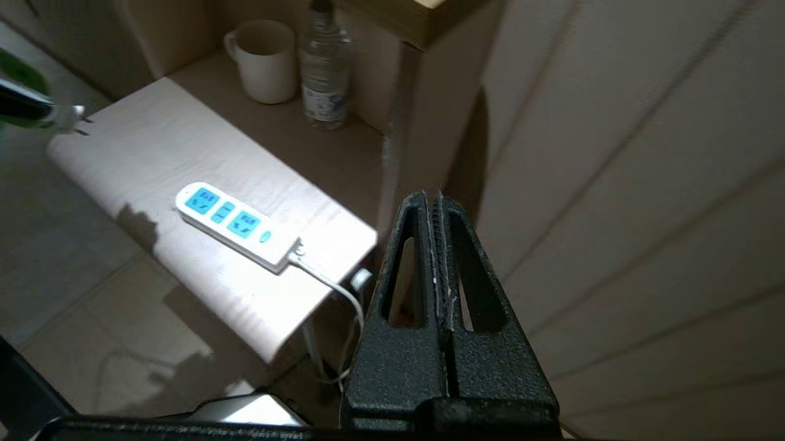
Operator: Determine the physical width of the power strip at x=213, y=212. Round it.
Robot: 6 centimetres
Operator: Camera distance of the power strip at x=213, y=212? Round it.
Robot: 52 centimetres
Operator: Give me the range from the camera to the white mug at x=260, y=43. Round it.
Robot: 63 centimetres
